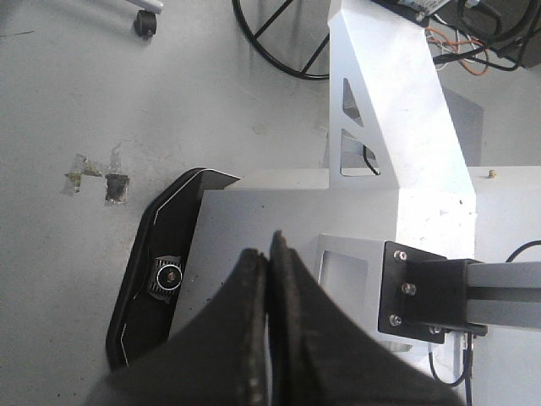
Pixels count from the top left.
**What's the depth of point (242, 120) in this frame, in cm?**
It's about 116.7 cm away.

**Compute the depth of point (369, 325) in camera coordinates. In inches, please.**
About 13.0 in.

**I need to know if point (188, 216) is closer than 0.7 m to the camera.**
no

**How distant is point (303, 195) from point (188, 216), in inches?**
I get 14.9 in.

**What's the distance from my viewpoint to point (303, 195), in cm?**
I'd estimate 62.5 cm.

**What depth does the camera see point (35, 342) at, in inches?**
About 33.4 in.

